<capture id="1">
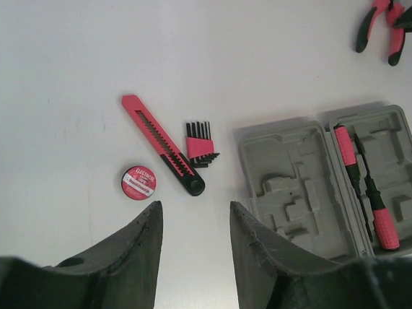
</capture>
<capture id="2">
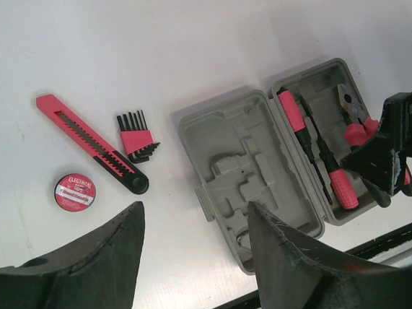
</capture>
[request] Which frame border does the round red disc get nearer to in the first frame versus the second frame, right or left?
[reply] Right.
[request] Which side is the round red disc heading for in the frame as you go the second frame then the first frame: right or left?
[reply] Right.
